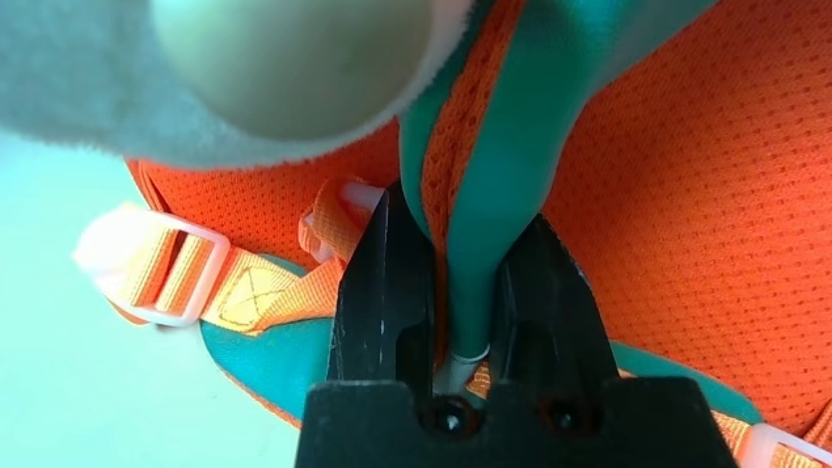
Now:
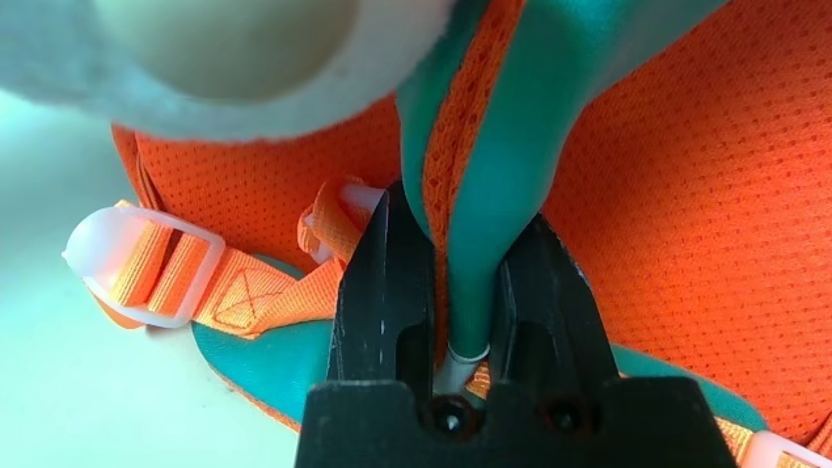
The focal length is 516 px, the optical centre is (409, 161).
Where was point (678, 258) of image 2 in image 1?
[674, 254]
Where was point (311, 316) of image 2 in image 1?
[312, 314]
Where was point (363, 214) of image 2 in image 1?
[364, 213]
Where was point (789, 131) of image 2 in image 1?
[783, 128]
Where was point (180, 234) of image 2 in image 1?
[185, 235]
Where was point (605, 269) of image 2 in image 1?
[604, 265]
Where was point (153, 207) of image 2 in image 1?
[158, 210]
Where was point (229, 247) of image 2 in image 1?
[234, 246]
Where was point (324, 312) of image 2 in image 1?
[324, 310]
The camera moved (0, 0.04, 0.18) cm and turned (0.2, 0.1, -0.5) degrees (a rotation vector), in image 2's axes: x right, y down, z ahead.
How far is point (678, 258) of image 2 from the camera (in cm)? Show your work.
Same point in image 1: (674, 254)
Lens distortion: small
With the camera's turn undone = (674, 254) rotated by (-0.2, -0.1, 0.5) degrees = (672, 258)
Parallax in x = 672 − 678 = -6 px, too small to triangulate
Estimated depth ≈ 11.7 cm
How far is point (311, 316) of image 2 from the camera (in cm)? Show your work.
Same point in image 1: (312, 314)
Lens distortion: small
With the camera's turn undone = (312, 314) rotated by (-0.2, -0.1, 0.5) degrees = (310, 315)
Parallax in x = 310 − 311 = -1 px, too small to triangulate
Estimated depth ≈ 14.1 cm
